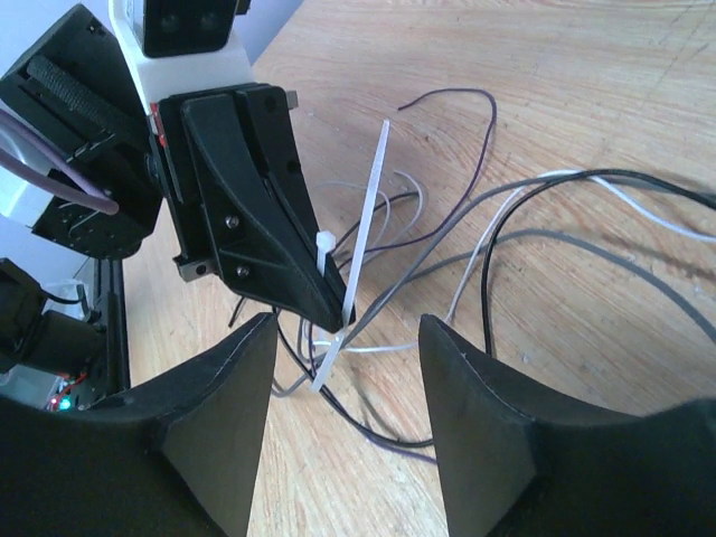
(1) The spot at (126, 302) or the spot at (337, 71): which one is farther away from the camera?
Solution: The spot at (126, 302)
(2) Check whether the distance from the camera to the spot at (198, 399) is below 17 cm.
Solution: Yes
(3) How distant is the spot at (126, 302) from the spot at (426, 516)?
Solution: About 47.2 cm
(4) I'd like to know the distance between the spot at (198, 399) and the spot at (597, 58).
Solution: About 26.8 cm
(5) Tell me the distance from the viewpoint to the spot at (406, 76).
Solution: About 36.3 cm
